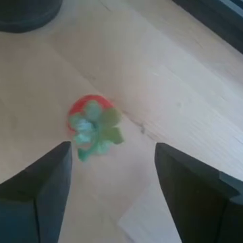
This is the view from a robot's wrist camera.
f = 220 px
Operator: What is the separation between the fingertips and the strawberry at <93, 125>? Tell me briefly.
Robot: The strawberry at <93, 125> is 2.3cm away.
